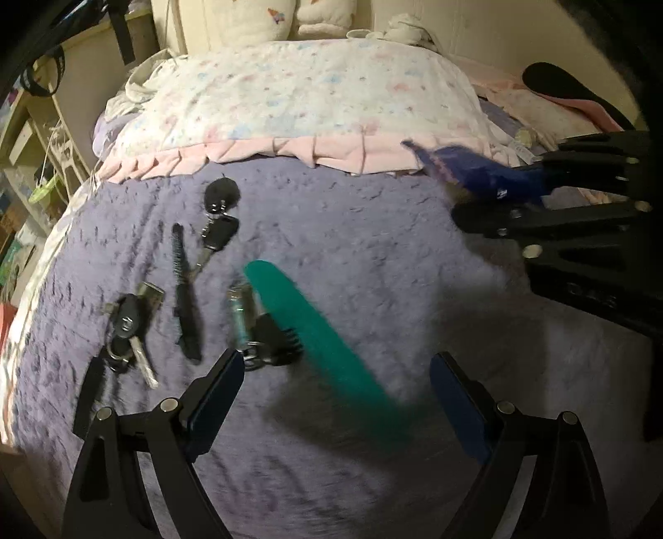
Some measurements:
Depth difference? pixel (223, 264) vs. pixel (253, 349). In centimeters, please. Digits only.
Answer: 3.8
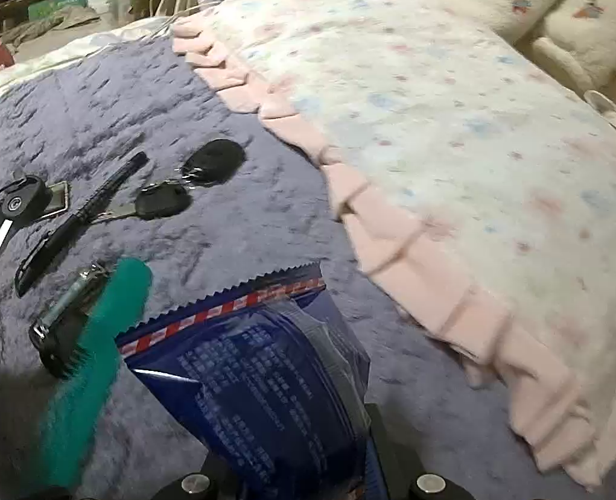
Depth difference? pixel (387, 81) vs. pixel (476, 343). In centimeters, please. Digits only.
Answer: 12.1
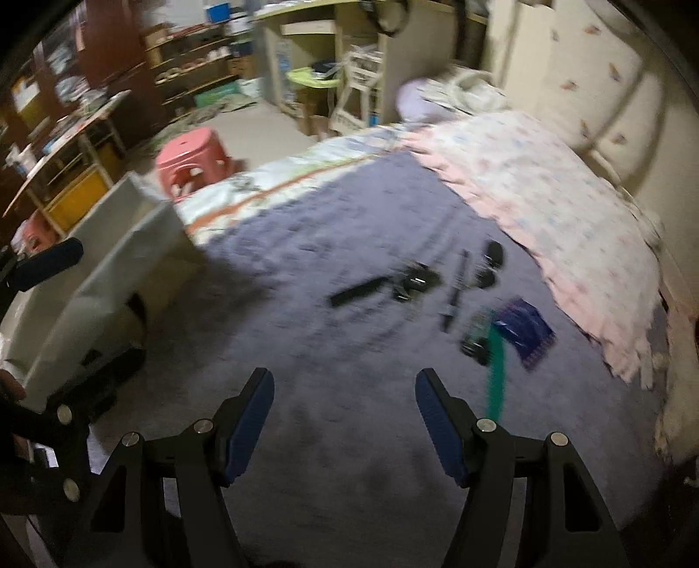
Depth difference? pixel (264, 288) vs. pixel (271, 424). In centimeters, please. Digits only.
Answer: 7.5
